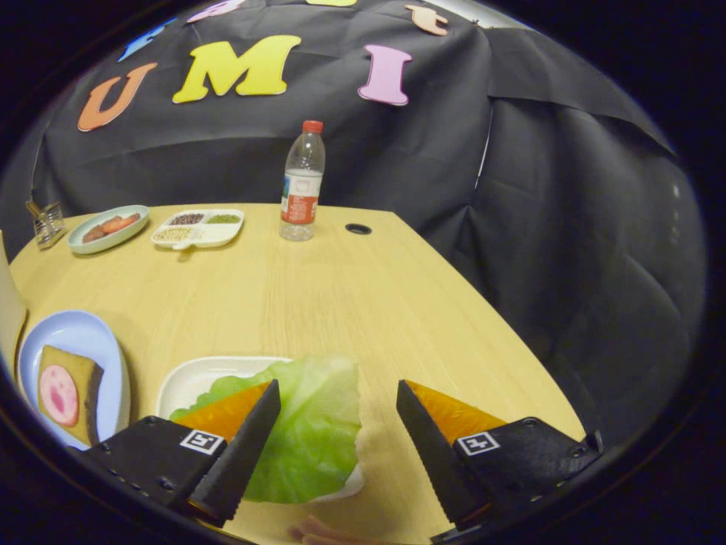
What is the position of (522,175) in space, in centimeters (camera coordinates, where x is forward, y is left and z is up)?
(59.5, -52.0, 35.6)

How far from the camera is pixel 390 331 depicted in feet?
0.856

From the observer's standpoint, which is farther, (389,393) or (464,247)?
(464,247)

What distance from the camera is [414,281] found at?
0.369m

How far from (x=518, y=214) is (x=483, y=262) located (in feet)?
0.788

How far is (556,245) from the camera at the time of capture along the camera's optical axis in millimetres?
537

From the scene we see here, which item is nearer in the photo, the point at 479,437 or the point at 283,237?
the point at 479,437

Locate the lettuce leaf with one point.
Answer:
(311, 431)

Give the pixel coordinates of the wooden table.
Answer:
[327, 303]

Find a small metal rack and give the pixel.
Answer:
[47, 221]

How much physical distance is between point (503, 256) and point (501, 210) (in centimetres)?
17.9

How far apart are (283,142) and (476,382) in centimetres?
75.5

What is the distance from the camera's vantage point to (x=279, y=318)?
0.803 ft

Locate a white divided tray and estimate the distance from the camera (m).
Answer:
(202, 227), 0.364 m

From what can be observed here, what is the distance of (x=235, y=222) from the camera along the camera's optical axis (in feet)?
1.354

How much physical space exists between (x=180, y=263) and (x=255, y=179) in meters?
0.446

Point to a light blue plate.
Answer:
(85, 341)

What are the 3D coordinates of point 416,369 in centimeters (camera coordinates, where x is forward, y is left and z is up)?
(21.8, -5.4, -10.8)

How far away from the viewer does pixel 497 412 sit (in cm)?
17.3

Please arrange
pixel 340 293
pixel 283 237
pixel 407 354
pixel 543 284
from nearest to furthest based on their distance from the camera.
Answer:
pixel 407 354 → pixel 340 293 → pixel 283 237 → pixel 543 284

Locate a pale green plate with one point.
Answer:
(111, 231)

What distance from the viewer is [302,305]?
0.892 feet

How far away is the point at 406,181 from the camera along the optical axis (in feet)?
2.530
